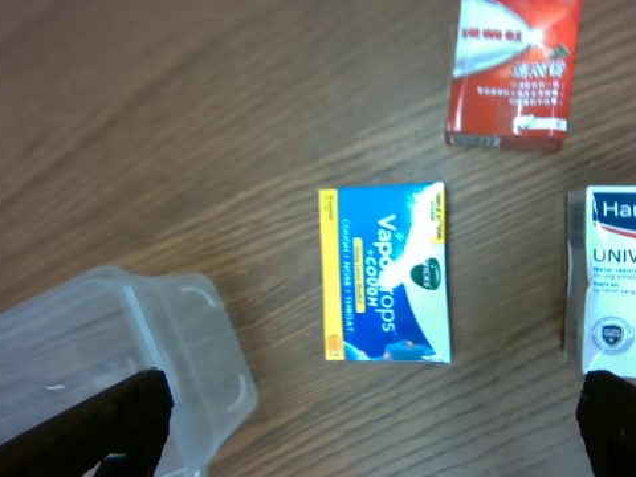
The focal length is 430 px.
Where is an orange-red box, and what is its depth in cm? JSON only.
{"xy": [518, 33], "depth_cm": 25.4}
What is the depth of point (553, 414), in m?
0.278
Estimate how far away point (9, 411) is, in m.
0.360
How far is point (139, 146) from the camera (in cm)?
33.7
